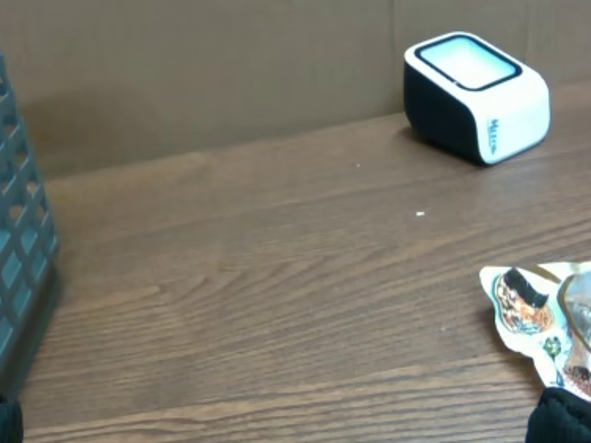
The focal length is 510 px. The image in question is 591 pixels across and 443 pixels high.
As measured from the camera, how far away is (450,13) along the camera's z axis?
1.846 feet

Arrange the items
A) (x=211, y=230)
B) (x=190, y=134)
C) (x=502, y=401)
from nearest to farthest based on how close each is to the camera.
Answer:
(x=502, y=401) < (x=211, y=230) < (x=190, y=134)

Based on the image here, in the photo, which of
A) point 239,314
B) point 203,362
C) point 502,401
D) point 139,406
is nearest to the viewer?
point 502,401

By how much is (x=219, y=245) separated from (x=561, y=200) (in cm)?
27.6

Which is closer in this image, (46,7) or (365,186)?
(365,186)

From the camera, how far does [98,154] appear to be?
0.603 metres

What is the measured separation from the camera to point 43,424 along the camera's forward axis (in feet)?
0.951

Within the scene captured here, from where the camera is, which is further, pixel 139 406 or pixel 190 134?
pixel 190 134

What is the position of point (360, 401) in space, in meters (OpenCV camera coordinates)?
(0.035, 0.099, 0.280)

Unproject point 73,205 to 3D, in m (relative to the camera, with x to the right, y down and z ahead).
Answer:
(-0.239, -0.018, 0.532)

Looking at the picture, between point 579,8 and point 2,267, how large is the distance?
0.611m

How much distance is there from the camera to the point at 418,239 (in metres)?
0.398

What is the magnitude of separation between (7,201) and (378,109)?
42.6 centimetres

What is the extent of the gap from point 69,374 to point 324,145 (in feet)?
1.167

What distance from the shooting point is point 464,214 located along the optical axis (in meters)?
0.419

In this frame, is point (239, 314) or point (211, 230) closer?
point (239, 314)

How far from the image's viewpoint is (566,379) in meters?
0.263

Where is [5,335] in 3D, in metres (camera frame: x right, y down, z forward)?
(-0.171, 0.067, 0.286)

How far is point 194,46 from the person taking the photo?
55.3 cm

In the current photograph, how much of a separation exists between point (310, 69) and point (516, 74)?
21.2 cm

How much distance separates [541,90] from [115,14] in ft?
1.390

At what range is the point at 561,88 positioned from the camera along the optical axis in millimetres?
603

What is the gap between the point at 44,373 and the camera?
0.326 m
